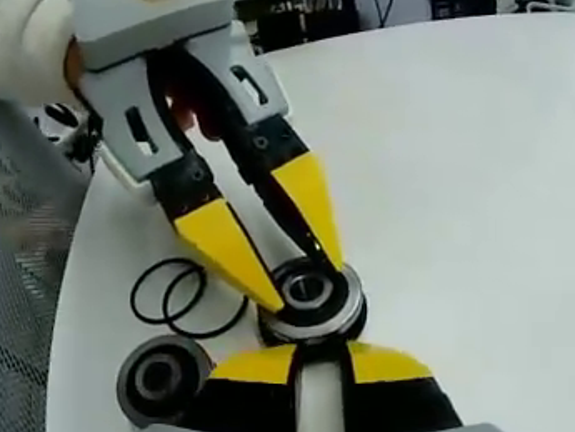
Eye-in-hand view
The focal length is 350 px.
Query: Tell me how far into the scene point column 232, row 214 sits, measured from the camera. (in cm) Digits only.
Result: 12.7
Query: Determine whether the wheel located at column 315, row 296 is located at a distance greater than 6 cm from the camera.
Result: Yes.
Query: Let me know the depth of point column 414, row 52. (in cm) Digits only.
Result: 42.6
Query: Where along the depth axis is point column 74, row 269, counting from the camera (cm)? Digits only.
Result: 20.2
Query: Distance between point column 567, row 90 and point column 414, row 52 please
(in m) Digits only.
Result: 0.222
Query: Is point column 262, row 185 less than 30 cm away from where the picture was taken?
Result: Yes.
